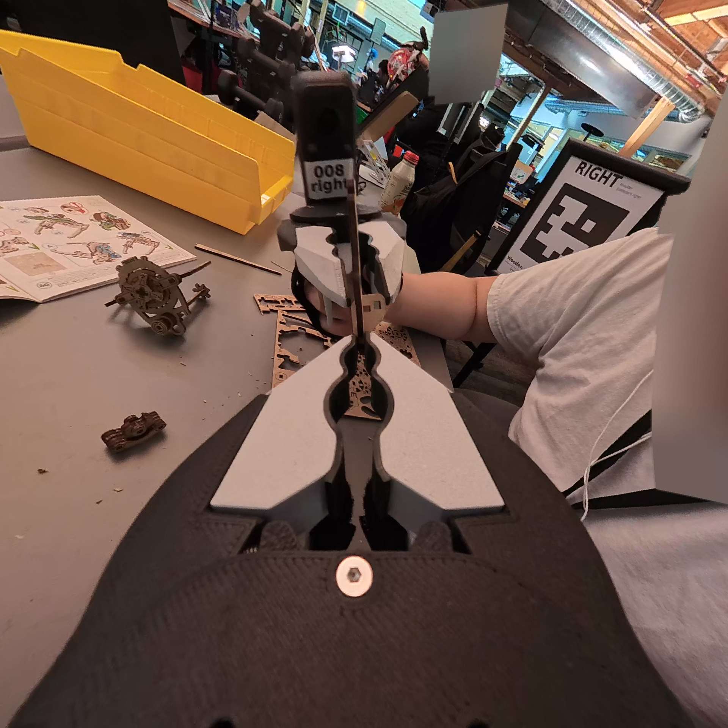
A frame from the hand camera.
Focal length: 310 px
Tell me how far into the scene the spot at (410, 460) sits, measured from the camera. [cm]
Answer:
7.5
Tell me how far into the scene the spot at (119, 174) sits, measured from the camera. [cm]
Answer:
39.4
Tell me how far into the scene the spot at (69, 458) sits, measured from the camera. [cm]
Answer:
17.7
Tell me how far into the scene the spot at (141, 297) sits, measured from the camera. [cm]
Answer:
24.1
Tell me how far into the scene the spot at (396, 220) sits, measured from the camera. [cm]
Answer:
23.3
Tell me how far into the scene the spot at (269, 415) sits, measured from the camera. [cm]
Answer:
8.8
